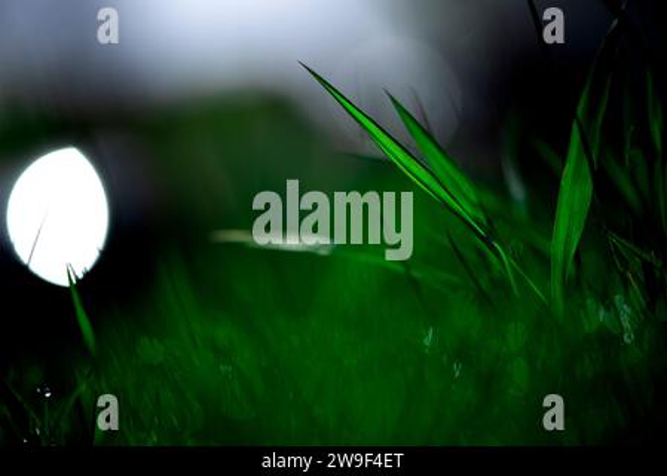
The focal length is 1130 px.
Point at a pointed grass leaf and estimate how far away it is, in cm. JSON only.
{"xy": [441, 164], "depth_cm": 28.0}
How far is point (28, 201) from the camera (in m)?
0.330
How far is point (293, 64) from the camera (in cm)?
32.0
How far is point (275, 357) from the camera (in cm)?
27.6
